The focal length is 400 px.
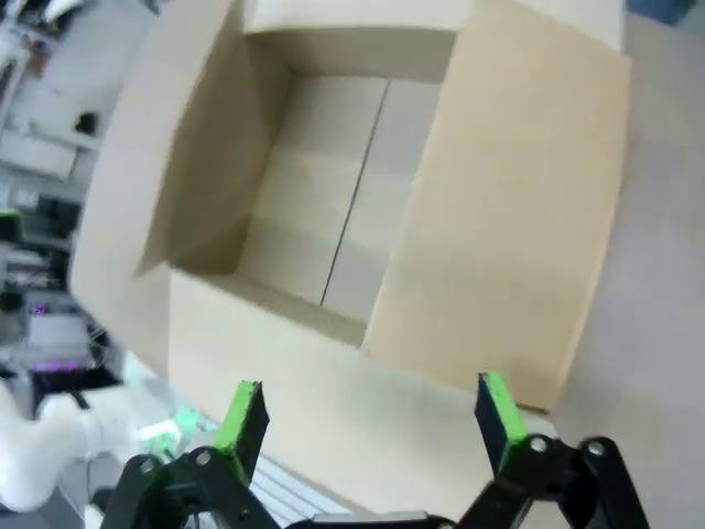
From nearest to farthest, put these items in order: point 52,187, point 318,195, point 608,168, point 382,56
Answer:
1. point 608,168
2. point 382,56
3. point 318,195
4. point 52,187

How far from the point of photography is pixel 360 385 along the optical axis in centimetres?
26.8

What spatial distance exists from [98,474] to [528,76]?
113.86 inches

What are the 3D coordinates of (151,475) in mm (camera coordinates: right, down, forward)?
(-51, 51, 83)

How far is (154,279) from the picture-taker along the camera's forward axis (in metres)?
0.511

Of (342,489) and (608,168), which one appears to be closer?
(608,168)

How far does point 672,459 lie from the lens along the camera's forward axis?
241mm

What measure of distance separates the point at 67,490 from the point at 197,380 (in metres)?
3.227

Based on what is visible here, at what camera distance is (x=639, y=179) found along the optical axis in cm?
27.5

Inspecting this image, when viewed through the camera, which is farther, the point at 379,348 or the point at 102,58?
the point at 102,58

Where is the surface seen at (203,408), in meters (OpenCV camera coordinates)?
(-0.147, 0.131, 0.356)

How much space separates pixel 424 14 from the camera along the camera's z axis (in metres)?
0.263

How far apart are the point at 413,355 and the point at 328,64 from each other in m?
0.323

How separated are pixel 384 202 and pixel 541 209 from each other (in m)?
0.189

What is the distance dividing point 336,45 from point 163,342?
0.425 meters

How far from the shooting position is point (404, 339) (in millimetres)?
214

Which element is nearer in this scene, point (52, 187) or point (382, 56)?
point (382, 56)

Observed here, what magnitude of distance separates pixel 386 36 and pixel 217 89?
6.15 inches

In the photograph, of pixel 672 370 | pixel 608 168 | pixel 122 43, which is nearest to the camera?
pixel 608 168

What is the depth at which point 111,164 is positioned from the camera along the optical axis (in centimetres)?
59.4

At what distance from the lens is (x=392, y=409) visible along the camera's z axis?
25.9 cm

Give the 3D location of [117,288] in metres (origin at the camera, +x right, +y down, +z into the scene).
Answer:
(-0.373, 0.022, 0.553)

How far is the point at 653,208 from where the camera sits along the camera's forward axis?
26.9 cm
